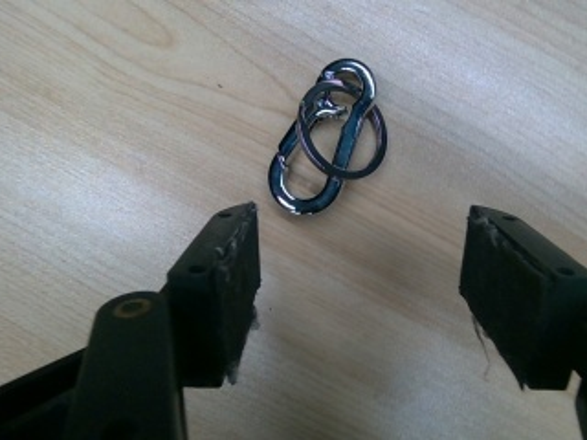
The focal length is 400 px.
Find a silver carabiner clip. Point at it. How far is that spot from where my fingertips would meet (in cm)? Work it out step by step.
Where the fingertips would meet: at (361, 243), depth ≈ 11.2 cm
Silver carabiner clip: at (318, 107), depth ≈ 12.0 cm
Ahead = object depth − fingertip depth = 12.0 − 11.2 = 0.8 cm
Right of the fingertips ≈ -1.2 cm
Down from the fingertips ≈ -4.0 cm
Straight-line distance = √(ahead² + right² + down²) = √(0.8² + (-1.2)² + (-4.0)²) = 4.3 cm
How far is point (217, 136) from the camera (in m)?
0.125
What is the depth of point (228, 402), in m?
0.130
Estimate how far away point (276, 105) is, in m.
0.124
